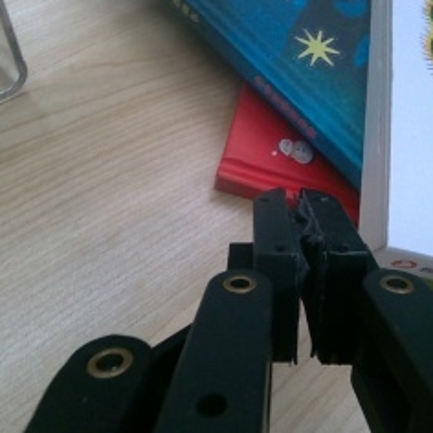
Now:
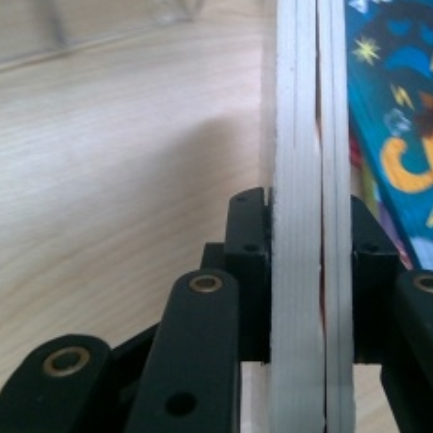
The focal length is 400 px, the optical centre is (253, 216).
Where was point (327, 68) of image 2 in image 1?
moved
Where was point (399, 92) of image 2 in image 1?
hidden
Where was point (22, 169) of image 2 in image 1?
out of view
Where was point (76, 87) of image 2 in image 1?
out of view
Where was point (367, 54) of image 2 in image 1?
[324, 52]
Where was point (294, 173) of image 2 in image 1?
moved
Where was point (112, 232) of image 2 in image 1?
out of view
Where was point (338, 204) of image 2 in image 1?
moved
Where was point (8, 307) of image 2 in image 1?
out of view
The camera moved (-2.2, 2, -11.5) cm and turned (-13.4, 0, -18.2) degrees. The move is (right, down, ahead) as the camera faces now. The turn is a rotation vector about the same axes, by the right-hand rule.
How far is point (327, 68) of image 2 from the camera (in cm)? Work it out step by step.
Match in image 1: it moved, so can't triangulate
Depth ≈ 8.8 cm
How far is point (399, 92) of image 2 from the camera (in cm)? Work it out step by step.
Match in image 1: hidden, so can't triangulate
Depth ≈ 24.5 cm
